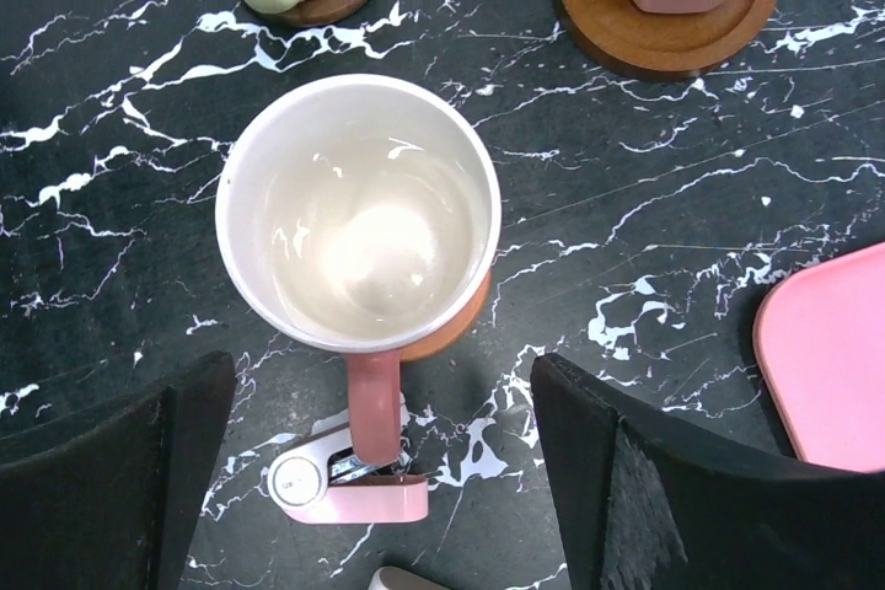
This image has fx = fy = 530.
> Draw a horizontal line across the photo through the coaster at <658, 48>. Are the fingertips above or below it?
Below
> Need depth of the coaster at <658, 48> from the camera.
About 25.6 cm
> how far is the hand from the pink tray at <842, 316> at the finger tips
About 23.0 cm
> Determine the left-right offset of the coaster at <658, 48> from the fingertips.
Right by 13.2 cm
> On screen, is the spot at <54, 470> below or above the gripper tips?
Below
